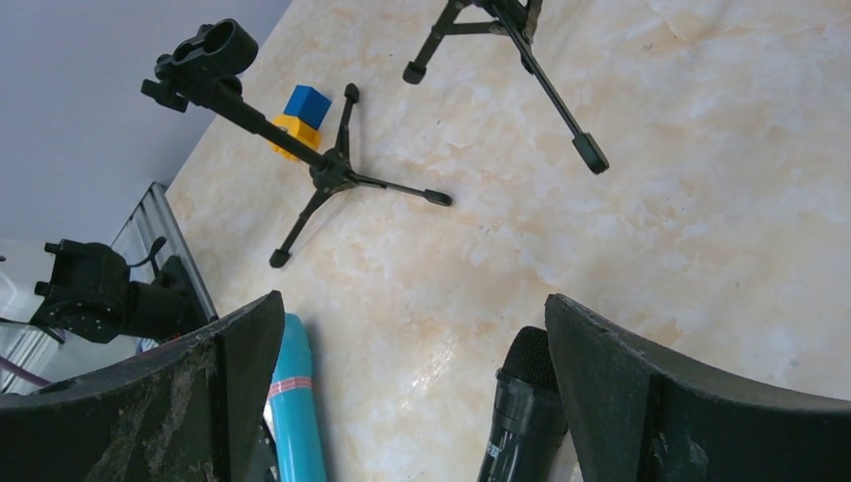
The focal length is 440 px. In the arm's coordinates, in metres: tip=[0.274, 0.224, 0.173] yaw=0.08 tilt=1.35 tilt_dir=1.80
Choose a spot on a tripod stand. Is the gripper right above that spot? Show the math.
Tripod stand: pixel (196, 72)
Going straight down, the gripper lands at: (531, 357)
Gap right in the picture ≈ -0.158 m
Gap up in the picture ≈ 0.175 m
Picture right, in the arm's axes = (cos(yaw), sin(yaw)) = (cos(0.08), sin(0.08)) = (0.997, 0.080)
Picture up, in the arm's axes = (-sin(yaw), cos(yaw)) = (-0.080, 0.997)
Move = gap right * picture right + gap up * picture up = -0.158 * (0.997, 0.080) + 0.175 * (-0.080, 0.997) = (-0.172, 0.162) m
Target = tip + move = (0.274, 0.224) + (-0.172, 0.162) = (0.102, 0.386) m
Distance to move = sqrt((-0.172)^2 + 0.162^2) = 0.236 m
Lined up (within 0.02 m)? 0.236 >= 0.02, so no
